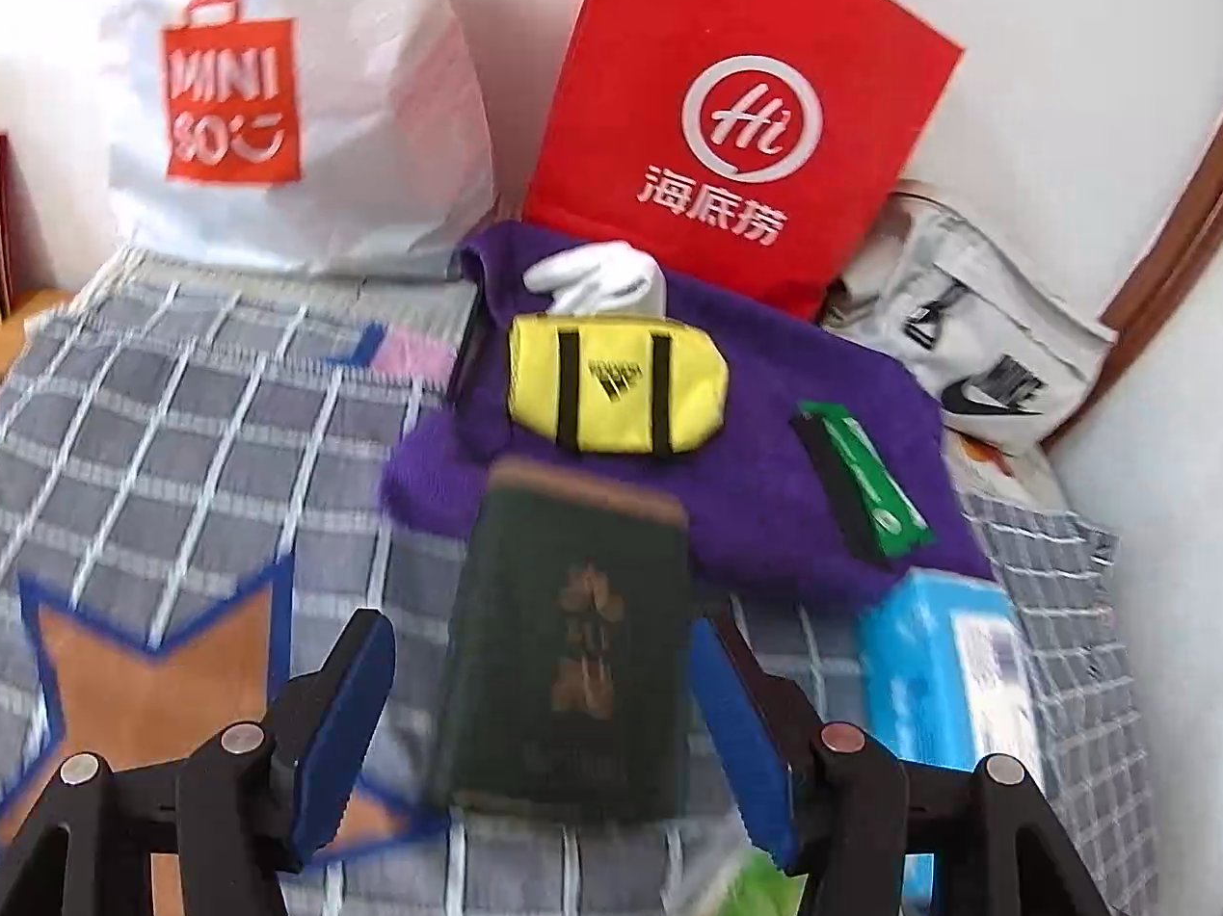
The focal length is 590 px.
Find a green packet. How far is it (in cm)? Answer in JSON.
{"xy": [865, 482], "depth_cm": 34.5}
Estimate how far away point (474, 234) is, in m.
0.355
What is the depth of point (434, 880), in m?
0.170
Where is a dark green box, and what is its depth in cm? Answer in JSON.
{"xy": [571, 650], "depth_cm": 17.4}
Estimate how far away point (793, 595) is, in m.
0.272
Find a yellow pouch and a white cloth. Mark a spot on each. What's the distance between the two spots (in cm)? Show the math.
Yellow pouch: pixel (615, 390), depth ≈ 28.7 cm
White cloth: pixel (600, 279), depth ≈ 32.7 cm
Difference in the image plane ≈ 7.0 cm
Depth difference = 32.7 - 28.7 = 4.0 cm
Total distance = √(difference in the image plane² + depth difference²) = √(7.0² + 4.0²) = 8.1 cm
